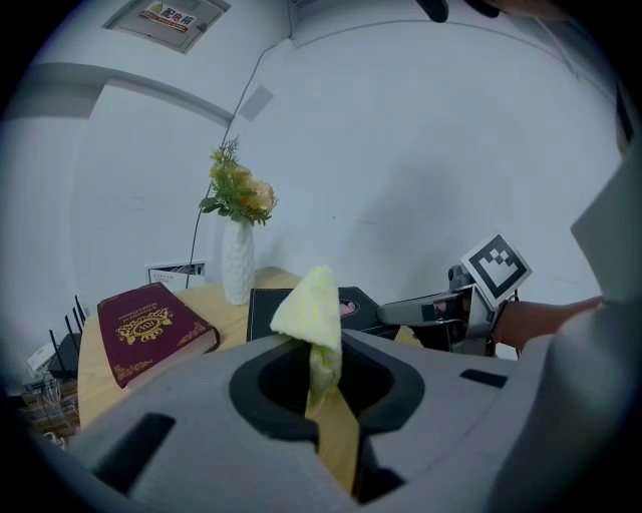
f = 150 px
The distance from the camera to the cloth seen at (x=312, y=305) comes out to 8.7 cm.
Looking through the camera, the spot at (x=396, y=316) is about 17.4 cm away.
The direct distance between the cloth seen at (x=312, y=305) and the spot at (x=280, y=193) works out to 58.5 cm.
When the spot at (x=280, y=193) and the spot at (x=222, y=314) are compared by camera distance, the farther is the spot at (x=280, y=193).
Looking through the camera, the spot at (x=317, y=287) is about 9.6 cm away.
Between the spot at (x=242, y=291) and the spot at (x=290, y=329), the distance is 28.2 cm.
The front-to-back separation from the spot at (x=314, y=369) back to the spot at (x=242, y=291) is 23.2 cm.
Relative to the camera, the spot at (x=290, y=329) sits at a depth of 8.2 cm.
